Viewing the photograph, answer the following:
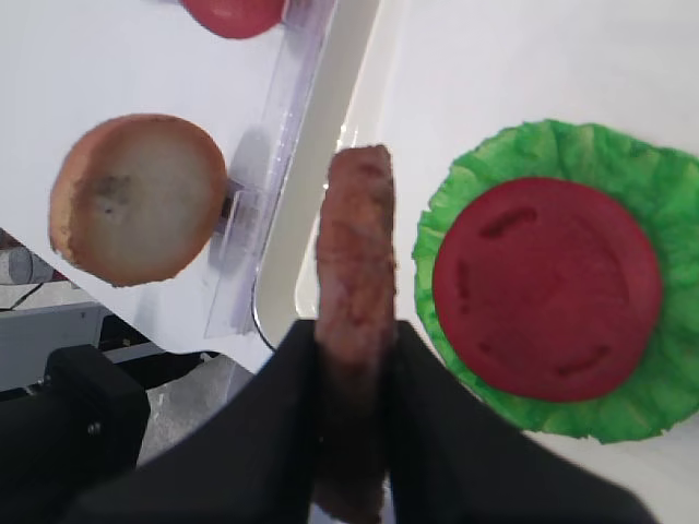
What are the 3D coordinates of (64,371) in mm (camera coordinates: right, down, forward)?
(-222, 98, 415)

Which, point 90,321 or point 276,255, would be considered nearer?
point 276,255

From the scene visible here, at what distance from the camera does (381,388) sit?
0.337 feet

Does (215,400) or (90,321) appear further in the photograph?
(215,400)

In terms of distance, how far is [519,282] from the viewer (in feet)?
0.65

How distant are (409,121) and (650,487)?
0.18 m

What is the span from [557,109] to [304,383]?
0.593 feet

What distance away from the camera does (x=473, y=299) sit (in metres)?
0.21

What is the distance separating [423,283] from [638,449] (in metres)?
0.10

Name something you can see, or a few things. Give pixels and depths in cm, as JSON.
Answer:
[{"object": "patty", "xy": [355, 234], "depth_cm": 10.4}]

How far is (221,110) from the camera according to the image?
0.34 metres

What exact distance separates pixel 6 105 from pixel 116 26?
170 mm

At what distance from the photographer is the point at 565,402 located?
0.632 ft

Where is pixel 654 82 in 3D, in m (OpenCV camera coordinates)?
(0.114, -0.061, 0.203)

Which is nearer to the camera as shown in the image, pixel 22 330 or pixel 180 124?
pixel 180 124

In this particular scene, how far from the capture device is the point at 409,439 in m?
0.08

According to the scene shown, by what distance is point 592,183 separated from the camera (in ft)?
0.64

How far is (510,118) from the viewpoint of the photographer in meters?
0.23
